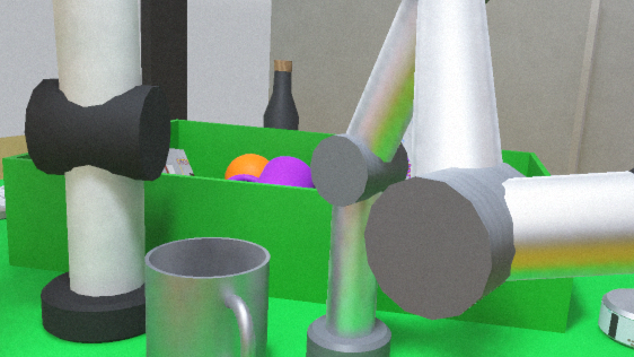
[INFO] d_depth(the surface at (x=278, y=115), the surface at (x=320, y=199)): 0.416 m
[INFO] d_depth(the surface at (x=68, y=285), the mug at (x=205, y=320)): 0.135 m
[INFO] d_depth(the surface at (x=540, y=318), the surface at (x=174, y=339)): 0.137 m
